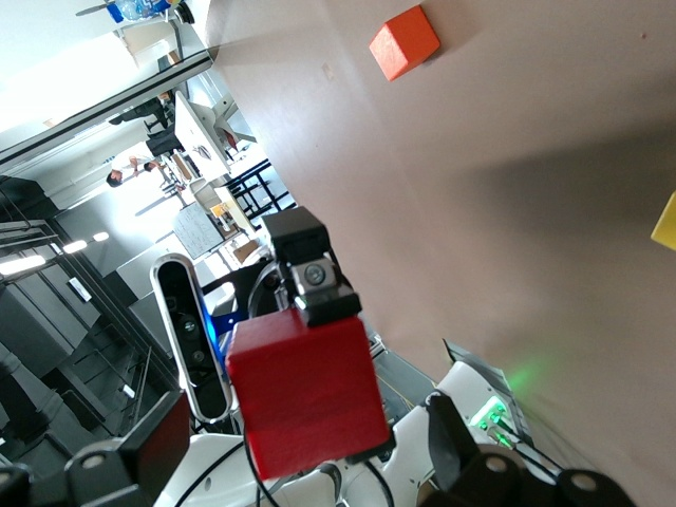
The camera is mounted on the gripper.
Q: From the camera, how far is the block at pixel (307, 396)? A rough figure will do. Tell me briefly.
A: 14 centimetres.
